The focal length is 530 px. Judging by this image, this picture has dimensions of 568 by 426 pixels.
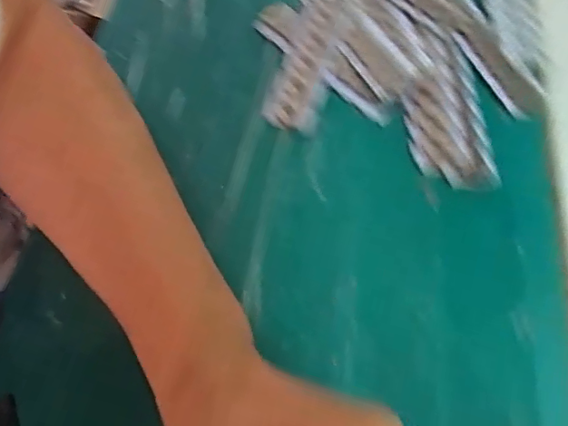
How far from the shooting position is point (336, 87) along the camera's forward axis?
33.5cm

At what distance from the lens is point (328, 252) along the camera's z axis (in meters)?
0.30

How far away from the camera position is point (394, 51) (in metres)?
0.33

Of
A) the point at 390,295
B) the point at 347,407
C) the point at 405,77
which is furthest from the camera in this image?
the point at 405,77

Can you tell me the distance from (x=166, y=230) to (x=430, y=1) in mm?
237

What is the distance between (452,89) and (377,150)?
0.06m

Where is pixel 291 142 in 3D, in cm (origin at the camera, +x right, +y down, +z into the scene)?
(0.4, -4.5, 32.5)

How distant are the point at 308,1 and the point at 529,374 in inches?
10.22

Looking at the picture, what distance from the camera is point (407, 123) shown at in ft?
1.07

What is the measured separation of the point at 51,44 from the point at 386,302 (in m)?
0.23

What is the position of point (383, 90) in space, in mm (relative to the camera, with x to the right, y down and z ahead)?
(62, -78, 327)

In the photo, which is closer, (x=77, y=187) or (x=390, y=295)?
(x=77, y=187)

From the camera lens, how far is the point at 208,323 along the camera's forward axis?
249mm

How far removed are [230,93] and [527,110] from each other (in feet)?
0.61

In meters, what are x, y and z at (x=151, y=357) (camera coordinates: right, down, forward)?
(-0.059, 0.061, 0.242)

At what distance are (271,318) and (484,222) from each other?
129 millimetres

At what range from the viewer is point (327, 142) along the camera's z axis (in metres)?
0.33

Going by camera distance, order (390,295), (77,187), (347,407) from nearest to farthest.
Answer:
1. (347,407)
2. (77,187)
3. (390,295)

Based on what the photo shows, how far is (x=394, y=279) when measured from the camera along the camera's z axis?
298mm

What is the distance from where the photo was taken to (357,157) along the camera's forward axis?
322 millimetres

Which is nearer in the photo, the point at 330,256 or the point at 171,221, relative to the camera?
the point at 171,221

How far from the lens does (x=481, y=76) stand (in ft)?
1.11

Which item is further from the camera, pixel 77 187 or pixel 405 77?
pixel 405 77
